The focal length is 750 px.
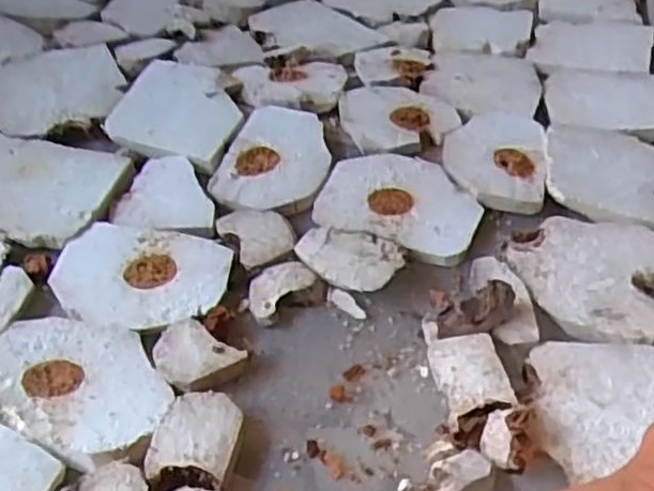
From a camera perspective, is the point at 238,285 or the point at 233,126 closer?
the point at 238,285

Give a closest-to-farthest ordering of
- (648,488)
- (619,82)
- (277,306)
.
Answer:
(648,488) → (277,306) → (619,82)

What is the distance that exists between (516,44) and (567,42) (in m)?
0.05

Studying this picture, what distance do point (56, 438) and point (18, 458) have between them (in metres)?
0.02

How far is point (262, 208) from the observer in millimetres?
518

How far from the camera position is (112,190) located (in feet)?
1.69

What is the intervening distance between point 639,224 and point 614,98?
0.483 ft

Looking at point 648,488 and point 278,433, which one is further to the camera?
point 278,433

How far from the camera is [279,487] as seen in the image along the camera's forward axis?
0.39 m

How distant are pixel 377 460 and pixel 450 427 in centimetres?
4.4

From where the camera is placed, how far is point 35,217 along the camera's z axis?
0.50 m

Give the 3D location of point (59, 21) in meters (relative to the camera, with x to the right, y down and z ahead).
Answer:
(-0.235, -0.196, 0.654)

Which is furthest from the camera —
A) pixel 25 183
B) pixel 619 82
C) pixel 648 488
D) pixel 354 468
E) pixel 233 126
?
pixel 619 82

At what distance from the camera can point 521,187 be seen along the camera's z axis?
1.752 ft

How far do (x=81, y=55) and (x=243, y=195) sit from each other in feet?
0.70

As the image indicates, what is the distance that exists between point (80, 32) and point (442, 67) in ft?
1.03

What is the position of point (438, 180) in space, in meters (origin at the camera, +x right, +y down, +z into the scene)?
(0.080, -0.047, 0.538)

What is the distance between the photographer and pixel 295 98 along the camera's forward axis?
0.59m

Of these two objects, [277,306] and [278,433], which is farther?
[277,306]

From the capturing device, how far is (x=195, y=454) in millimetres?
384

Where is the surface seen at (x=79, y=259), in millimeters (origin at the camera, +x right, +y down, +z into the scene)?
(-157, 9, 475)

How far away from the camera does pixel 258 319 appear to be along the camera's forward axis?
1.515 ft

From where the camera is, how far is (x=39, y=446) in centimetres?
38.3
